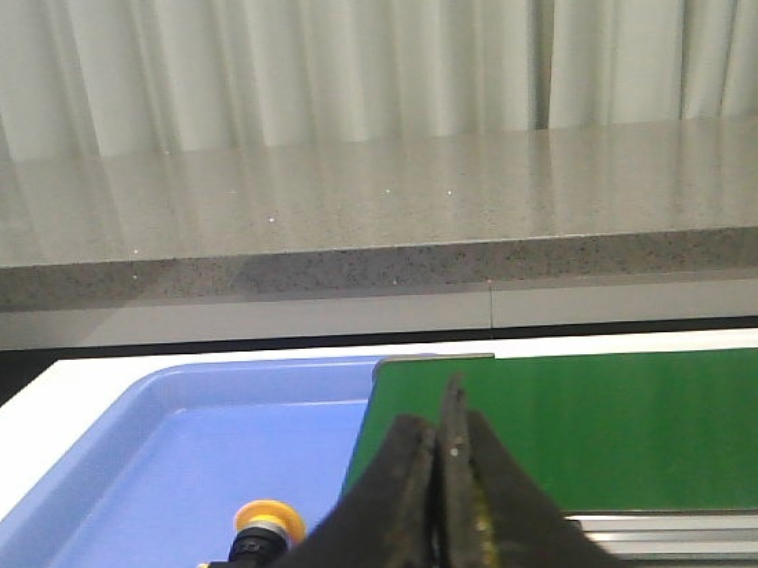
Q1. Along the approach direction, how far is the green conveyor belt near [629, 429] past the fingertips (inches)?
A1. 8.2 inches

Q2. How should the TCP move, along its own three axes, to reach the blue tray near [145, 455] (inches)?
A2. 7.8 inches left, 7.6 inches down and 12.3 inches forward

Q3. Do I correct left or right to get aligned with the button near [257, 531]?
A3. Left

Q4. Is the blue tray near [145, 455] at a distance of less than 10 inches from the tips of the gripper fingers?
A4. Nope

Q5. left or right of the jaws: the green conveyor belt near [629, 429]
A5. Right

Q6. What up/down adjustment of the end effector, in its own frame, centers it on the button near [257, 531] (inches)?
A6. 6.3 inches down

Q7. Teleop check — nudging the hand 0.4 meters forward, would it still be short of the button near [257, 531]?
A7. Nope

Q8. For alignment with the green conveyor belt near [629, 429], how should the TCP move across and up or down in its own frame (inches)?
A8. 4.1 inches right and 4.4 inches down

